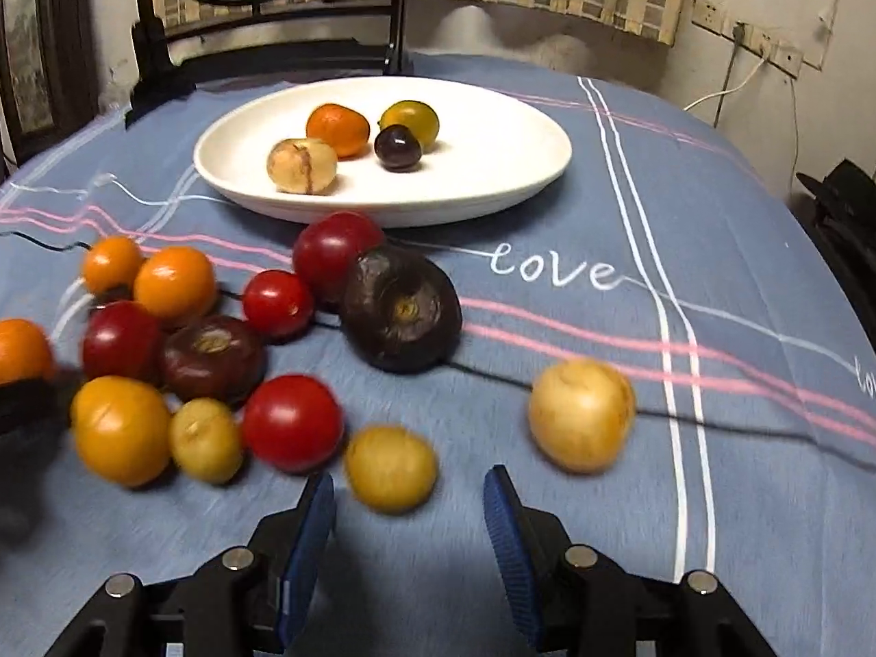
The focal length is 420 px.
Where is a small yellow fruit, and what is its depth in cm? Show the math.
Position in the image: (391, 470)
Edges: (345, 448), (433, 490)
Span in pixels = √((433 − 345)² + (490 − 448)²) = 98 px
Actual span ≈ 2.9 cm
Distance = focal length × actual span / span in pixels = 420 × 2.9 / 98 = 12.4 cm
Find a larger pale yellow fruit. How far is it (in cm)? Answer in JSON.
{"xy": [580, 414], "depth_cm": 11.9}
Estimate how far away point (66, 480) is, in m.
0.125
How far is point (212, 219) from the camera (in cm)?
22.8
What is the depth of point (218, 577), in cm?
6.8
